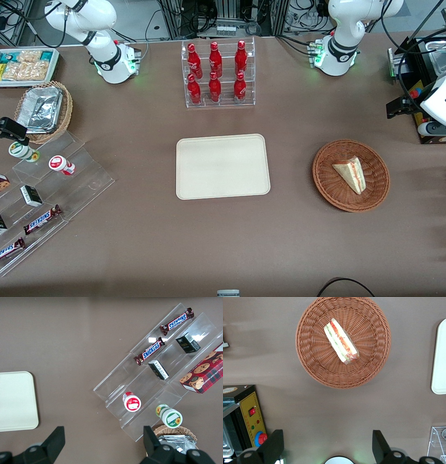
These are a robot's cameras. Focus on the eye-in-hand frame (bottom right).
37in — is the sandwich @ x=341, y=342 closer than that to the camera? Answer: Yes
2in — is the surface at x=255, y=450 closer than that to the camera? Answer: No
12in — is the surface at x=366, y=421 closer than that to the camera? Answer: No
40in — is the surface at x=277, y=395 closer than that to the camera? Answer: Yes
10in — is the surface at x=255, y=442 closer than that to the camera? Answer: No
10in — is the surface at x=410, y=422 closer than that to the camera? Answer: No
